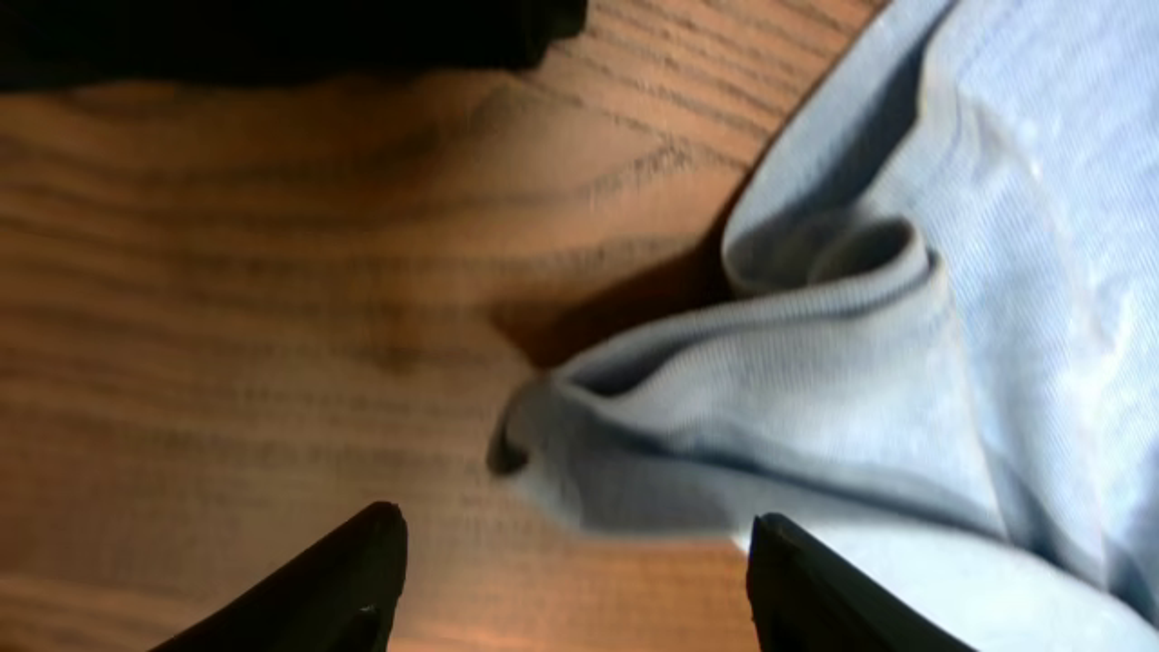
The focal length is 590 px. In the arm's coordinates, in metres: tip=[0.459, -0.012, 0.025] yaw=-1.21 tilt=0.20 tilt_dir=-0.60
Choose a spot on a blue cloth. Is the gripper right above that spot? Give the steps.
Blue cloth: pixel (908, 401)
Going straight down, the gripper lands at: (558, 456)
Offset right in the image ≈ 0.069 m
Offset up in the image ≈ 0.010 m
Image right, in the arm's axes = (cos(yaw), sin(yaw)) = (cos(-1.21), sin(-1.21)) = (0.353, -0.936)
Image up, in the arm's axes = (-sin(yaw), cos(yaw)) = (0.936, 0.353)
Move = offset right × image right + offset up × image up = 0.069 × (0.353, -0.936) + 0.010 × (0.936, 0.353) = (0.034, -0.061) m
Target = tip + move = (0.459, -0.012) + (0.034, -0.061) = (0.493, -0.073) m
Distance to move = √(0.034² + (-0.061)²) = 0.070 m
Lined up (within 0.02 m)? 0.070 ≥ 0.02, so no
